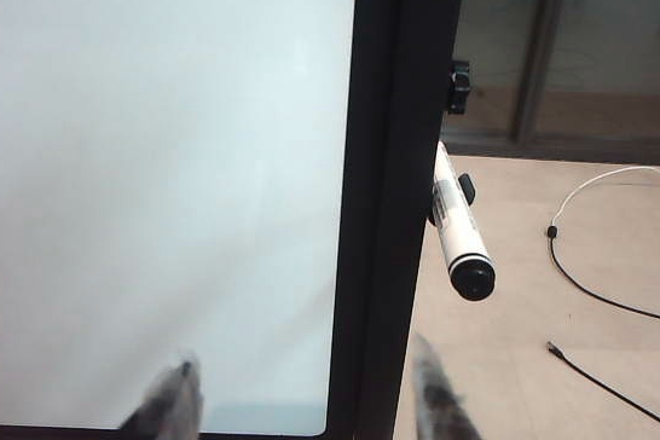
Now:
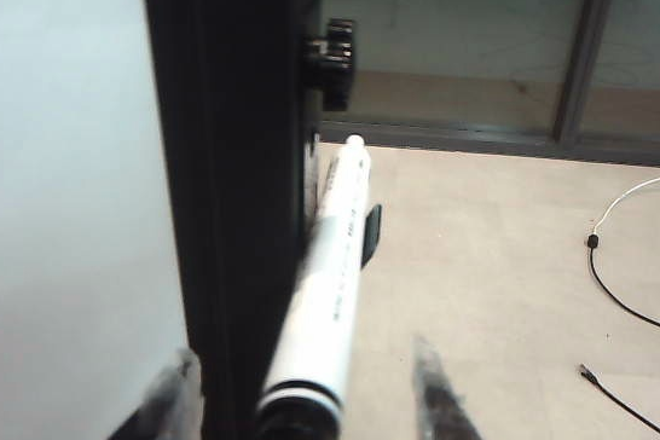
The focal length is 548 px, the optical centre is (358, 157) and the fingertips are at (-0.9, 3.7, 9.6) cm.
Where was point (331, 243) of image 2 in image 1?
[454, 193]
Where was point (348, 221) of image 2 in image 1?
[455, 183]
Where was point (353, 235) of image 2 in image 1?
[460, 189]
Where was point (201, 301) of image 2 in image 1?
[355, 239]
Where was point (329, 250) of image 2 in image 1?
[454, 197]
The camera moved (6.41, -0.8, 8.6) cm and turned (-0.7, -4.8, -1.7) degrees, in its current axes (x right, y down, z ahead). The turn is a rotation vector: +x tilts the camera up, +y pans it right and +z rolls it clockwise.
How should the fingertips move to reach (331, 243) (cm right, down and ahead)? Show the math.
Same point in image 1: (454, 193)
Lens distortion: small
Corrected for the turn = (454, 193) rotated by (0.7, 4.8, 1.7) degrees = (501, 190)
Parallax in x = 501 - 331 = 170 px
Pixels from centre = 501 - 358 = 143 px
Depth = (focal length * move right - pixels from centre * move ahead) / parallax = (548 * 6.41 - 143 * 8.6) / 170 = (3512.68 - 1229.8) / 170 = 2282.88 / 170 = 13.4 cm
Right of the camera = (x - centre x) * depth / focal length = (331 - 358) * 13.4 / 548 = -0.7 cm
Down from the camera = (y - centre y) * depth / focal length = (243 - 157) * 13.4 / 548 = 2.1 cm
Offset = (right, down, depth) - fingertips = (-0.7, 2.1, 13.4) - (-0.9, 3.7, 9.6) = (0.2, -1.6, 3.8) cm
Would the fingertips close on that exact spot? no
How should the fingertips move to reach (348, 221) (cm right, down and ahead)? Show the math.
Same point in image 1: (455, 183)
Lens distortion: small
Corrected for the turn = (455, 183) rotated by (0.7, 4.8, 1.7) degrees = (502, 180)
Parallax in x = 502 - 348 = 154 px
Pixels from centre = 502 - 358 = 144 px
Depth = (focal length * move right - pixels from centre * move ahead) / parallax = (548 * 6.41 - 144 * 8.6) / 154 = (3512.68 - 1238.4) / 154 = 2274.28 / 154 = 14.8 cm
Right of the camera = (x - centre x) * depth / focal length = (348 - 358) * 14.8 / 548 = -0.3 cm
Down from the camera = (y - centre y) * depth / focal length = (221 - 157) * 14.8 / 548 = 1.7 cm
Offset = (right, down, depth) - fingertips = (-0.3, 1.7, 14.8) - (-0.9, 3.7, 9.6) = (0.6, -2.0, 5.2) cm
Would the fingertips close on that exact spot? no
